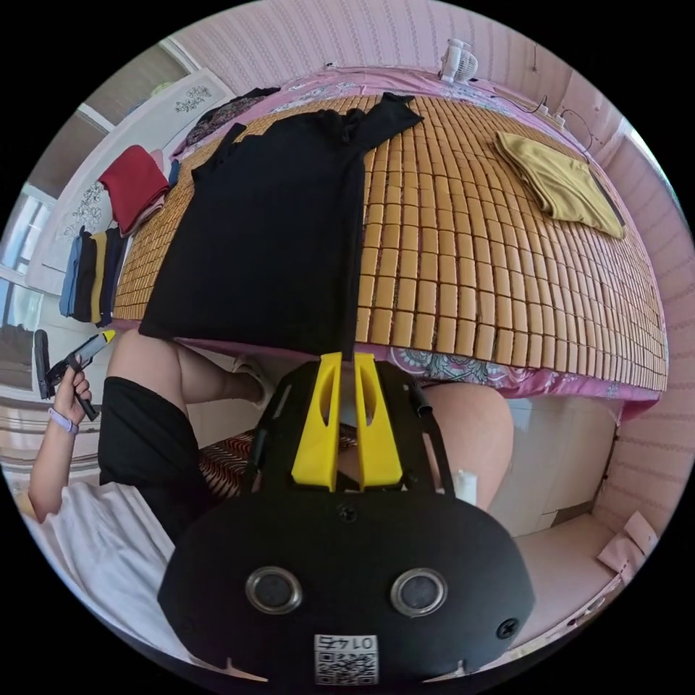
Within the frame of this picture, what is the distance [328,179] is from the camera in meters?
0.33

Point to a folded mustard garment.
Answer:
[561, 185]

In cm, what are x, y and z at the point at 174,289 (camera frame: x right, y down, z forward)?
(-44.1, -16.4, 38.9)

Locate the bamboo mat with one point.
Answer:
(464, 239)

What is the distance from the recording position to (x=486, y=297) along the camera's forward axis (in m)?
0.26

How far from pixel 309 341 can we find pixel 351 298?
9.0 cm

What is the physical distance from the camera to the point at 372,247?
298mm

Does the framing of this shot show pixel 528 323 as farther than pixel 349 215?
No

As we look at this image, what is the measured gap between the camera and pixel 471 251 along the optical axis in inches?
10.46

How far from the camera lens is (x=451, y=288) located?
0.27 meters

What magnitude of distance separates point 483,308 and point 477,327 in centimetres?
3.2

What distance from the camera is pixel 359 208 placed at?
30.4cm

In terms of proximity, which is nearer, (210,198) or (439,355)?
(439,355)

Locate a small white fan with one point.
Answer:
(457,61)

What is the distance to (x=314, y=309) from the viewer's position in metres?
0.30

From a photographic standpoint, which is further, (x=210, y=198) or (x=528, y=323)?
(x=210, y=198)

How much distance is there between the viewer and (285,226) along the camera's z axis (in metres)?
0.34

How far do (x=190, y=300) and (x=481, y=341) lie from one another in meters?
0.57

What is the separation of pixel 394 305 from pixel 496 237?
0.756 feet

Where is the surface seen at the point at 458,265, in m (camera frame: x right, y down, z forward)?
(0.171, -0.137, 0.269)
